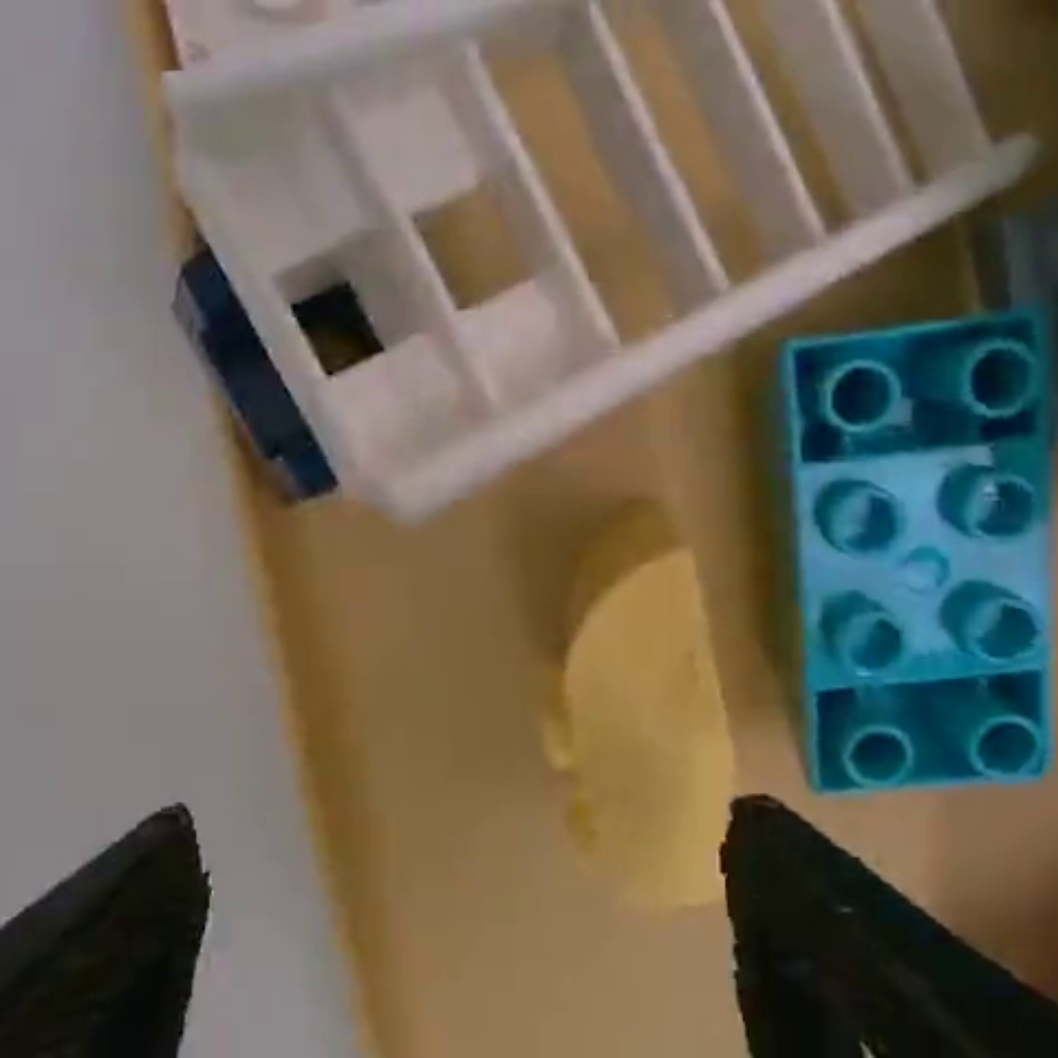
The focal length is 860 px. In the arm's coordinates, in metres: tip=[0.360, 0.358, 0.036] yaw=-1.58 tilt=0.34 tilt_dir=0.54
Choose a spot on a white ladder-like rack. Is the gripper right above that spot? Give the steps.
White ladder-like rack: pixel (541, 336)
Where the gripper would land: (523, 683)
Offset right in the picture ≈ 0.006 m
Offset up in the picture ≈ 0.055 m
Picture right, in the arm's axes = (cos(yaw), sin(yaw)) = (cos(-1.58), sin(-1.58)) = (-0.009, -1.000)
Picture up, in the arm's axes = (-sin(yaw), cos(yaw)) = (1.000, -0.009)
Move = offset right × picture right + offset up × picture up = 0.006 × (-0.009, -1.000) + 0.055 × (1.000, -0.009) = (0.055, -0.006) m
Target = tip + move = (0.360, 0.358) + (0.055, -0.006) = (0.415, 0.352) m
Distance to move = √(0.055² + (-0.006)²) = 0.055 m
Lined up (within 0.02 m)? 0.055 ≥ 0.02, so no
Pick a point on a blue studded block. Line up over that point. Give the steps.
Blue studded block: pixel (922, 554)
Where the gripper would land: (523, 683)
Offset right in the picture ≈ 0.057 m
Offset up in the picture ≈ 0.027 m
Picture right, in the arm's axes = (cos(yaw), sin(yaw)) = (cos(-1.58), sin(-1.58)) = (-0.009, -1.000)
Picture up, in the arm's axes = (-sin(yaw), cos(yaw)) = (1.000, -0.009)
Move = offset right × picture right + offset up × picture up = 0.057 × (-0.009, -1.000) + 0.027 × (1.000, -0.009) = (0.026, -0.057) m
Target = tip + move = (0.360, 0.358) + (0.026, -0.057) = (0.386, 0.301) m
Distance to move = √(0.026² + (-0.057)²) = 0.063 m
Lined up before moving (within 0.02 m)? 0.063 ≥ 0.02, so no
